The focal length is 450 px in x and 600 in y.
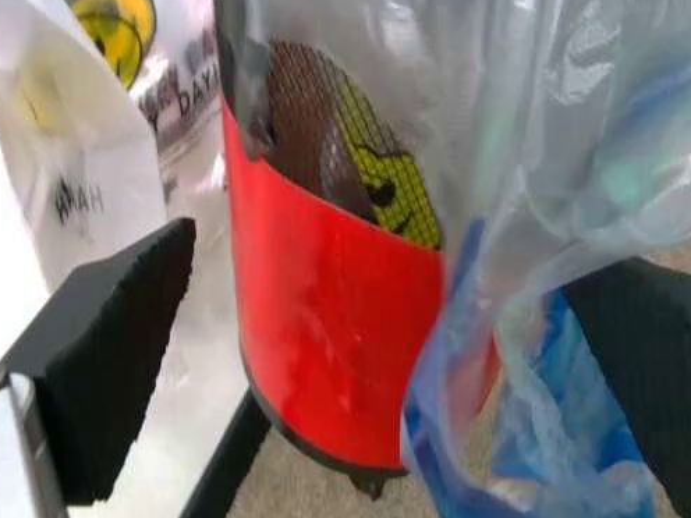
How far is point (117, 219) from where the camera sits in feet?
1.04

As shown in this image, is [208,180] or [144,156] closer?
[144,156]

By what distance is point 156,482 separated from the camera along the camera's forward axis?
17.06 inches

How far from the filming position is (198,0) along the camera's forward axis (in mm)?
393

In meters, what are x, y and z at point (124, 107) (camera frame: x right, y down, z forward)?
(-0.139, -0.071, 0.279)

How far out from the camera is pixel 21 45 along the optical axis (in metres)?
0.25

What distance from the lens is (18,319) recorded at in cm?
33.4

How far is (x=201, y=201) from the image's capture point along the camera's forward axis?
0.43m

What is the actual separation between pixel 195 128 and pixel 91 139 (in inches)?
4.61

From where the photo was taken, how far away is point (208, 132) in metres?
0.42

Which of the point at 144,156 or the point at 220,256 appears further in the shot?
the point at 220,256

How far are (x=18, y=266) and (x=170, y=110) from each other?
0.492 feet

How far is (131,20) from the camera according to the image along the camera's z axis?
14.23 inches

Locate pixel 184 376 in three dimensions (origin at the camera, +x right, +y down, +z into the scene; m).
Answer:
(-0.160, 0.088, 0.452)

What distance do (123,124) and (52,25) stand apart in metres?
0.06

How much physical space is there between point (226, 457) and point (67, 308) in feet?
1.45

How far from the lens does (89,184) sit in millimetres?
316

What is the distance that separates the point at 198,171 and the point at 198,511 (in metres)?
0.26

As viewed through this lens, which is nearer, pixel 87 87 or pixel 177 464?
pixel 87 87

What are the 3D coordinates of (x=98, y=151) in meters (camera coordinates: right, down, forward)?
(-0.171, -0.056, 0.305)

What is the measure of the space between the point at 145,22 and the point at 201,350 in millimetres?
240
